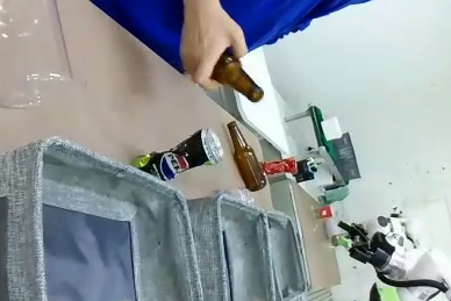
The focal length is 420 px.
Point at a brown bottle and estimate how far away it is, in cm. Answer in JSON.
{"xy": [245, 157], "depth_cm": 108.6}
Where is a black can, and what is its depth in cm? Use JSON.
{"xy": [201, 150], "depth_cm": 58.7}
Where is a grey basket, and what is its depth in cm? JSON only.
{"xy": [15, 281], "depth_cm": 33.2}
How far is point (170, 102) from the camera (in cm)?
82.7
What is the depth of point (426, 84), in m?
3.10
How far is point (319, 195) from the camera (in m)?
2.71
